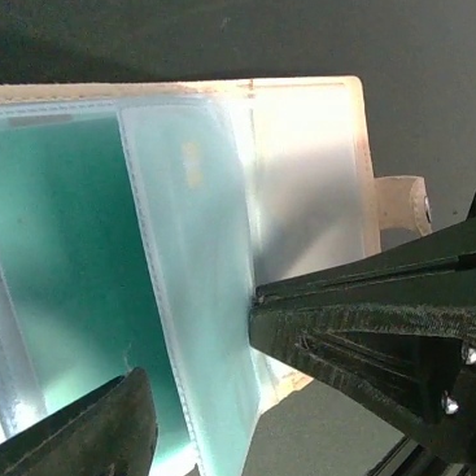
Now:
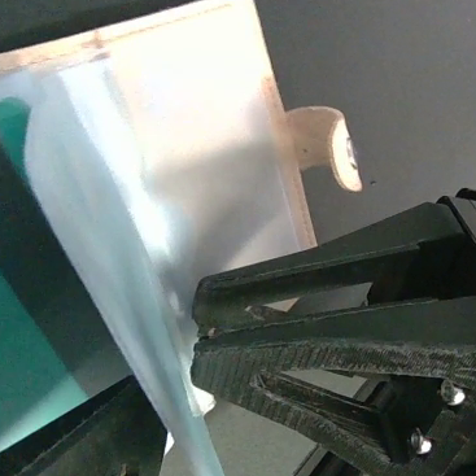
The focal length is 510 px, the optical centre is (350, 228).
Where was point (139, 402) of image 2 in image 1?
on the gripper
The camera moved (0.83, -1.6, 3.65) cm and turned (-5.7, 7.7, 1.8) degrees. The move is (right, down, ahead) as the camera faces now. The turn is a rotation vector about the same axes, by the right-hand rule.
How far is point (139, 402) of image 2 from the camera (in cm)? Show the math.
Same point in image 1: it moves with the camera, so can't triangulate
Estimated depth ≈ 8.5 cm
